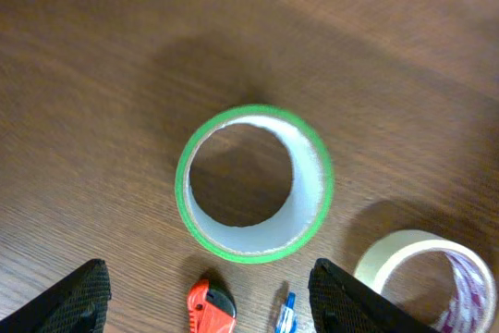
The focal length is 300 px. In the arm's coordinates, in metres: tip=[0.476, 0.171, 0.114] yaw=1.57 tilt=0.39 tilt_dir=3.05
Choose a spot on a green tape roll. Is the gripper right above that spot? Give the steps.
Green tape roll: pixel (261, 243)
Where the gripper would land: (205, 203)
Gap right in the picture ~ 0.033 m
Gap up in the picture ~ -0.017 m
Picture right, in the arm's axes = (cos(yaw), sin(yaw)) = (cos(1.57), sin(1.57)) = (0.001, 1.000)
Picture up, in the arm's axes = (-sin(yaw), cos(yaw)) = (-1.000, 0.001)
Move = gap right * picture right + gap up * picture up = 0.033 * (0.001, 1.000) + (-0.017) * (-1.000, 0.001) = (0.017, 0.033) m
Target = tip + move = (0.476, 0.171) + (0.017, 0.033) = (0.493, 0.204) m
Distance to move = sqrt(0.017**2 + 0.033**2) = 0.037 m
Lined up (within 0.02 m)? 0.037 >= 0.02, so no
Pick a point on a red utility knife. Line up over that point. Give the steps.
Red utility knife: pixel (211, 304)
Where the gripper would land: (205, 203)
Gap right in the picture ~ 0.004 m
Gap up in the picture ~ -0.068 m
Picture right, in the arm's axes = (cos(yaw), sin(yaw)) = (cos(1.57), sin(1.57)) = (0.001, 1.000)
Picture up, in the arm's axes = (-sin(yaw), cos(yaw)) = (-1.000, 0.001)
Move = gap right * picture right + gap up * picture up = 0.004 * (0.001, 1.000) + (-0.068) * (-1.000, 0.001) = (0.068, 0.004) m
Target = tip + move = (0.476, 0.171) + (0.068, 0.004) = (0.544, 0.175) m
Distance to move = sqrt(0.068**2 + 0.004**2) = 0.068 m
Already lined up (within 0.02 m)? 0.068 >= 0.02, so no
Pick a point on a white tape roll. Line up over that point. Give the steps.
White tape roll: pixel (468, 317)
Where the gripper would land: (205, 203)
Gap right in the picture ~ 0.191 m
Gap up in the picture ~ -0.082 m
Picture right, in the arm's axes = (cos(yaw), sin(yaw)) = (cos(1.57), sin(1.57)) = (0.001, 1.000)
Picture up, in the arm's axes = (-sin(yaw), cos(yaw)) = (-1.000, 0.001)
Move = gap right * picture right + gap up * picture up = 0.191 * (0.001, 1.000) + (-0.082) * (-1.000, 0.001) = (0.082, 0.191) m
Target = tip + move = (0.476, 0.171) + (0.082, 0.191) = (0.558, 0.362) m
Distance to move = sqrt(0.082**2 + 0.191**2) = 0.208 m
Already lined up (within 0.02 m)? 0.208 >= 0.02, so no
